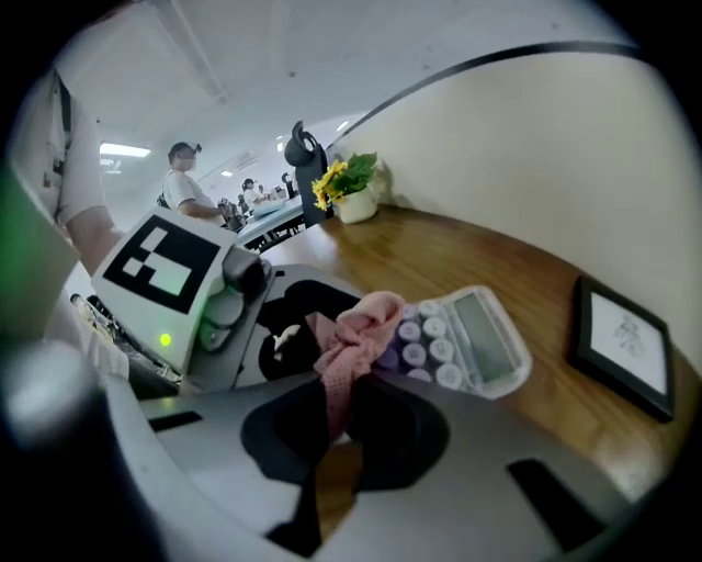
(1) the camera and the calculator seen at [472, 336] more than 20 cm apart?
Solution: no
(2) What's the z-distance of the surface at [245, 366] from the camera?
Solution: 8.3 cm
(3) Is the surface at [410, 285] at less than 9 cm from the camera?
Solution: no
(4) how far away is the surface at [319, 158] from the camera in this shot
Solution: 55.0 cm
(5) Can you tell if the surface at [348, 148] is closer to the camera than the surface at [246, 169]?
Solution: yes
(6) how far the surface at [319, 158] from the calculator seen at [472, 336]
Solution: 72.4 cm
